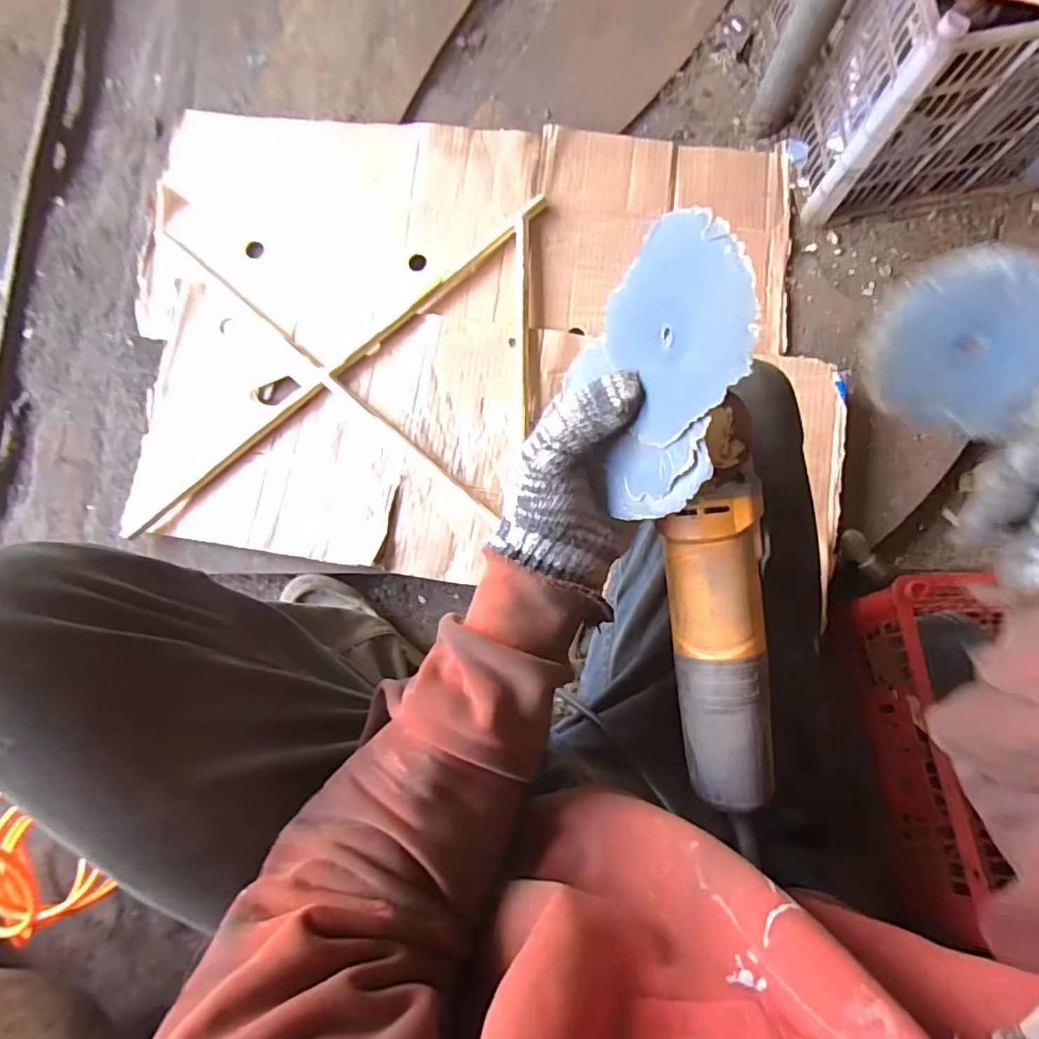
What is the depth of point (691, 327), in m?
0.25
